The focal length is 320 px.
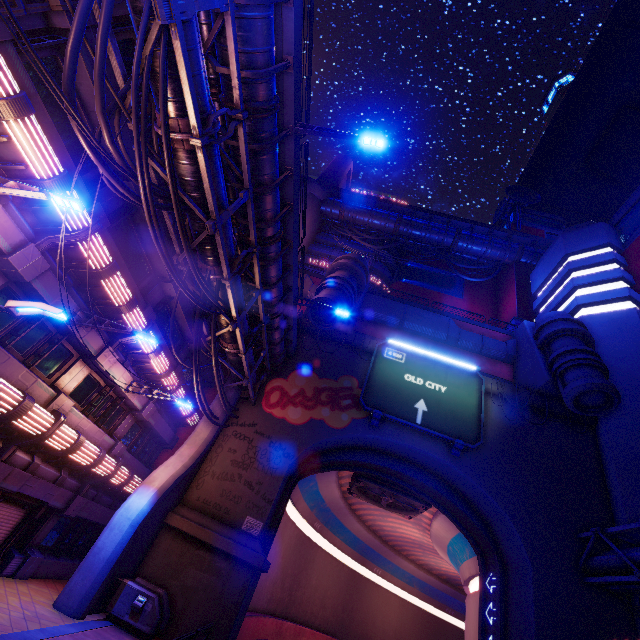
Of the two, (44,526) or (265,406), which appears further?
(265,406)

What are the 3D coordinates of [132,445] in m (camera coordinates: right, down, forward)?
(-10.20, 6.83, 17.41)

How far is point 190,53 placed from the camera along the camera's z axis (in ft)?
24.8

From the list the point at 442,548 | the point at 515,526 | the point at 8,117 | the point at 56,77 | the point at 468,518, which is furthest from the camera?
the point at 442,548

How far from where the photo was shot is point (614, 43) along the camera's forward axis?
45.6 metres

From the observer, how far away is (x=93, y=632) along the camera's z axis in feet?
35.3

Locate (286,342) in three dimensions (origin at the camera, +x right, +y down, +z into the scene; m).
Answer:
(-2.31, 1.55, 22.09)

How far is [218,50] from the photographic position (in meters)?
9.18

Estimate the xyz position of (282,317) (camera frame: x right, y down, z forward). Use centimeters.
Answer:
(-219, -15, 1866)

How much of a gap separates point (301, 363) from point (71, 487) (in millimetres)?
13642

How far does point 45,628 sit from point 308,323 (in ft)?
62.5

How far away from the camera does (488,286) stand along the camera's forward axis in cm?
4528

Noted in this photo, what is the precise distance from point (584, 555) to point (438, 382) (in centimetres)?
1078

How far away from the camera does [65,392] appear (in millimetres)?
12250

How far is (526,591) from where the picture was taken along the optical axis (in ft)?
51.8

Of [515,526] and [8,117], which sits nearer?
[8,117]

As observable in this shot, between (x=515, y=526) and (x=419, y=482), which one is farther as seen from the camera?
(x=419, y=482)

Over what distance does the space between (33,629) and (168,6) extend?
52.7 ft

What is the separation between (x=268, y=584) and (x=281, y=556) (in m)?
2.10

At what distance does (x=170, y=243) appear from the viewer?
14617 mm

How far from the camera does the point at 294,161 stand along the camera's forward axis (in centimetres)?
1257

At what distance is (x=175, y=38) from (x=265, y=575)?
30331mm

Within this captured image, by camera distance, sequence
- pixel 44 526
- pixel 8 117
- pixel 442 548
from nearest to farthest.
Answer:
1. pixel 8 117
2. pixel 44 526
3. pixel 442 548
